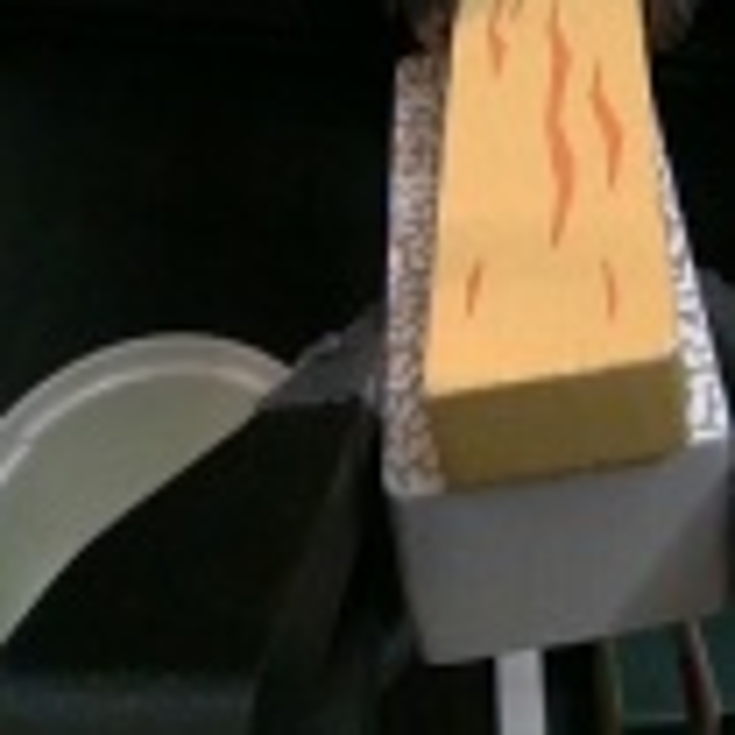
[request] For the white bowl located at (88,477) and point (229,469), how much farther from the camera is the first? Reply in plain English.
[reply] I'd say 9.8 inches.
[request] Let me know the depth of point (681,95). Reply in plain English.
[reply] 21.4 inches.
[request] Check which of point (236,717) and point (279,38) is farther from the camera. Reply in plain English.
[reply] That would be point (279,38).
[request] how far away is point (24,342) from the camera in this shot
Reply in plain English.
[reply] Roughly 18.2 inches from the viewpoint.
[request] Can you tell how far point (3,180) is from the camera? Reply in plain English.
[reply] I'd say 20.8 inches.
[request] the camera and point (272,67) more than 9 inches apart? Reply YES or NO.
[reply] YES
